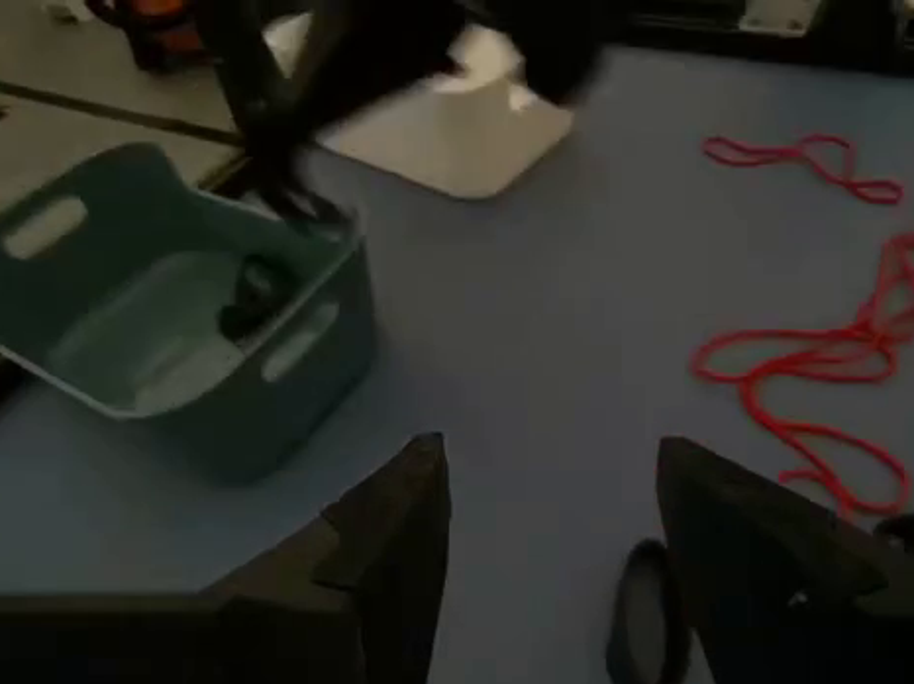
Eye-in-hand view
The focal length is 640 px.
The grey basket at pixel x=89, y=281 is approximately 0.134 m in width.
